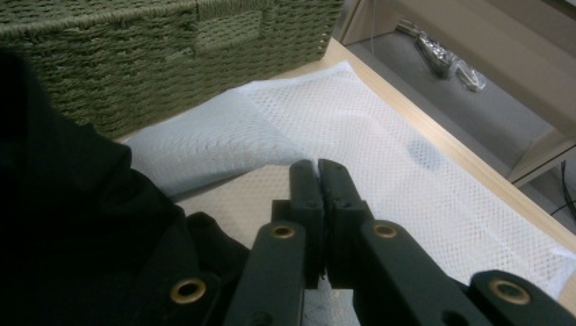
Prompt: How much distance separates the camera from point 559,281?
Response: 31.3 centimetres

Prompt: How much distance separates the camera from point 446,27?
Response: 132.6 centimetres

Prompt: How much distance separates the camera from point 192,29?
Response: 26.2 centimetres

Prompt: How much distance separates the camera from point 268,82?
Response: 37.8 centimetres

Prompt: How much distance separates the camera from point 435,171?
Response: 36.4 centimetres

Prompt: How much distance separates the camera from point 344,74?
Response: 42.7 centimetres

